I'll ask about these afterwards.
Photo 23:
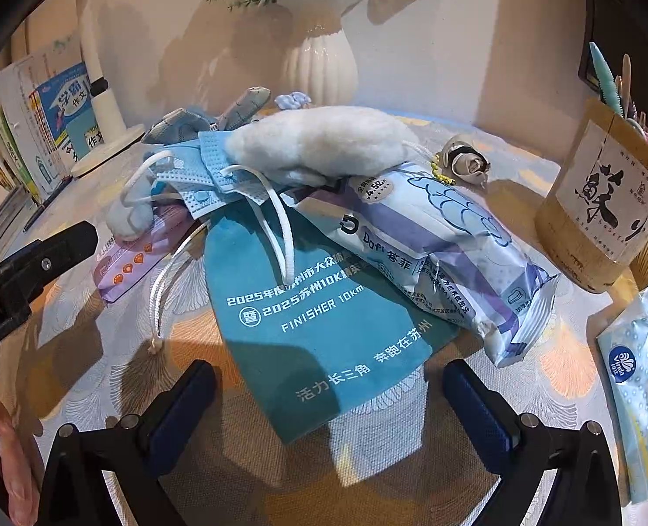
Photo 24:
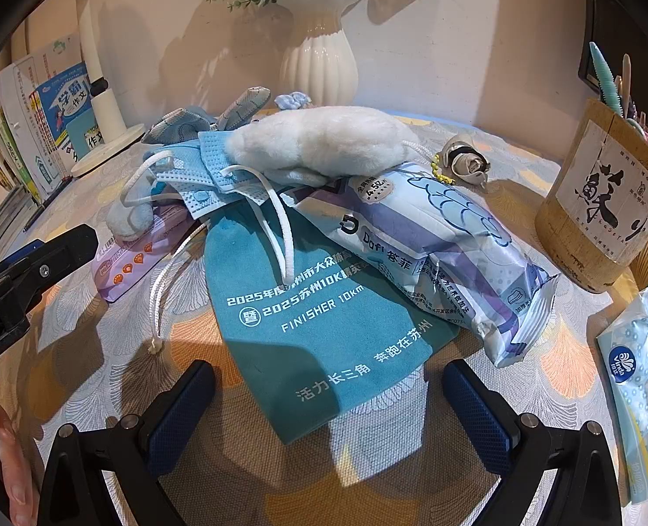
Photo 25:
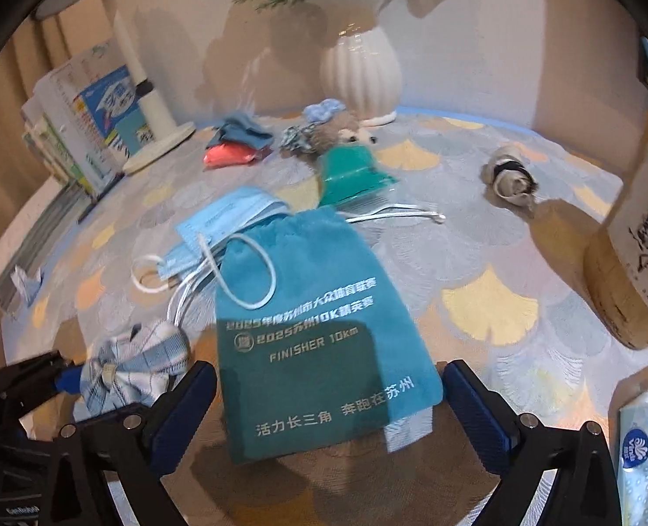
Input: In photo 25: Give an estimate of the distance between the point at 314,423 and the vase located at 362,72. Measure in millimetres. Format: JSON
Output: {"value_mm": 285}
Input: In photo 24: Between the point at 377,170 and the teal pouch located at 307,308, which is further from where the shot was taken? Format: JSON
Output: {"value": "teal pouch located at 307,308"}
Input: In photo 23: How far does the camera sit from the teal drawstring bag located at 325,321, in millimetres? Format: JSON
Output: {"value_mm": 117}
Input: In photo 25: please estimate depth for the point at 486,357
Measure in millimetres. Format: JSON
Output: {"value_mm": 103}
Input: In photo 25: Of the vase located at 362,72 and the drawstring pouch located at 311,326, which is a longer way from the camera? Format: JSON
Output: {"value": "vase"}
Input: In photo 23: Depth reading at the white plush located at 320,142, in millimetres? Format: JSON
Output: {"value_mm": 96}
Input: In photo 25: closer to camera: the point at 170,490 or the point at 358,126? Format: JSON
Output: {"value": "point at 170,490"}
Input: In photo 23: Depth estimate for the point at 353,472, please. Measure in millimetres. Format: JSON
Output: {"value_mm": 77}
